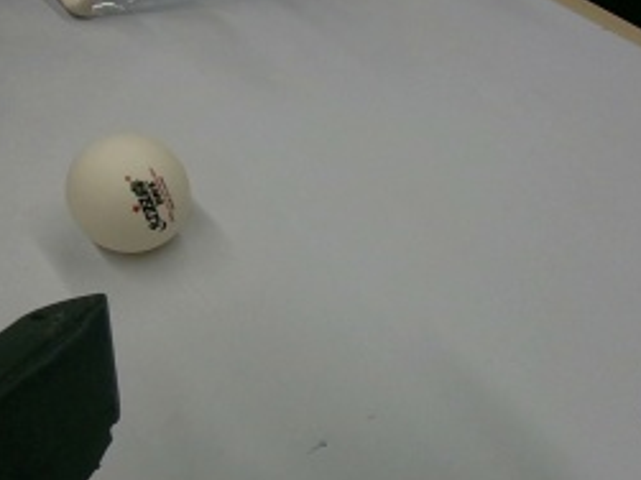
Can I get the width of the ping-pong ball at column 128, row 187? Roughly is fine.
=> 4 cm
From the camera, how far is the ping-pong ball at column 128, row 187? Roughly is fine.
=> 17 cm
